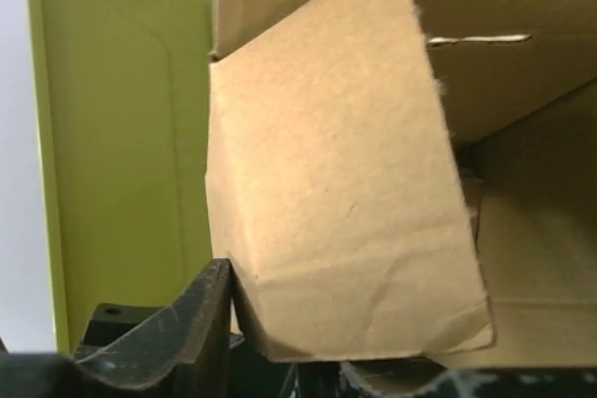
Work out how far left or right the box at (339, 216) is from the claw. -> 0.015 m right
